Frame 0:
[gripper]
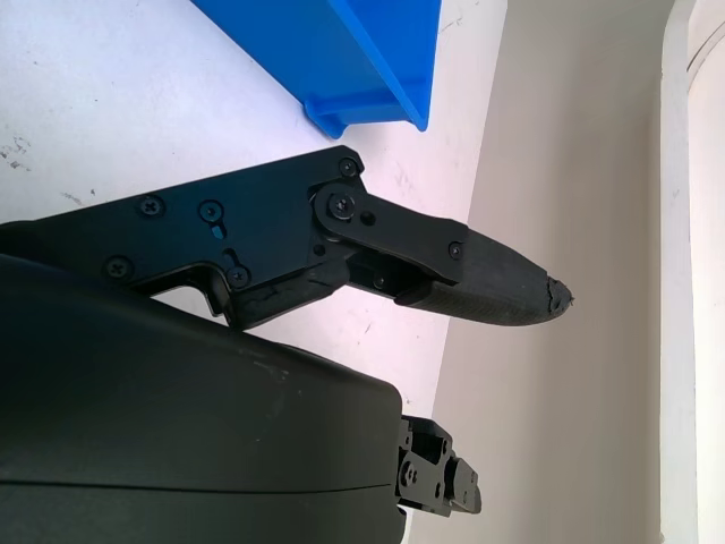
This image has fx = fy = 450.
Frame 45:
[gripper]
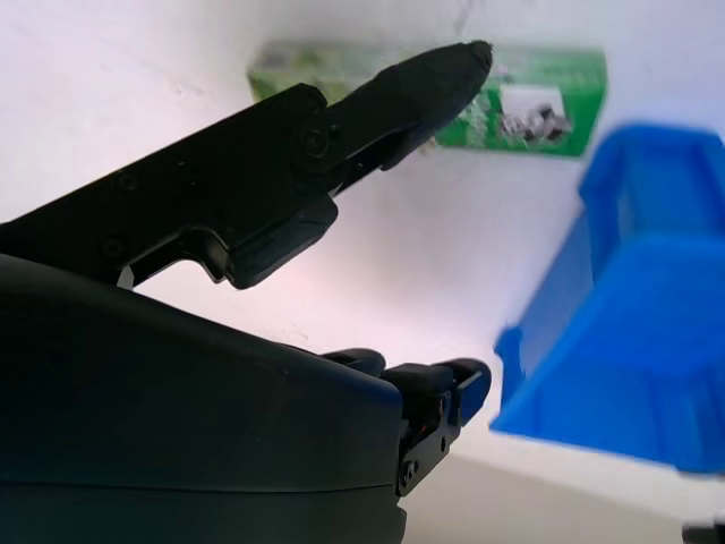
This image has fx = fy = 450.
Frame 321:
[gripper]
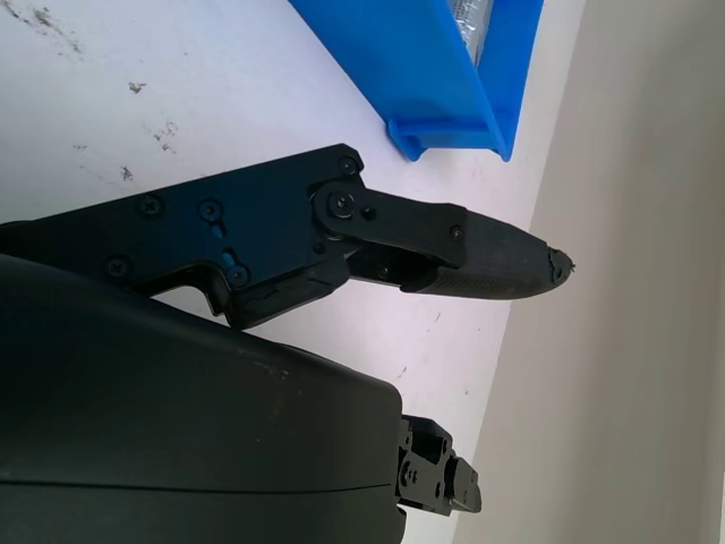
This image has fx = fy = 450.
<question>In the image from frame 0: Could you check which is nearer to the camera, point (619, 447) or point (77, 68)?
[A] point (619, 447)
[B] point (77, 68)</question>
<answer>B</answer>
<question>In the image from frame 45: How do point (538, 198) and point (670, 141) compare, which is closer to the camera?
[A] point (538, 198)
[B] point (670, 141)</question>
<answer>B</answer>
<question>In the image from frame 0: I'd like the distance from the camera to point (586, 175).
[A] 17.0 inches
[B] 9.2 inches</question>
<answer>A</answer>
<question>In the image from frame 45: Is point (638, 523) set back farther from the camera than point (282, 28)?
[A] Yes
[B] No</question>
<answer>A</answer>
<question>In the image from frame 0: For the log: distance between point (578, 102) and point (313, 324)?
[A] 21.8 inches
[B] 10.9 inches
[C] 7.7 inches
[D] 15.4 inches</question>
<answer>D</answer>
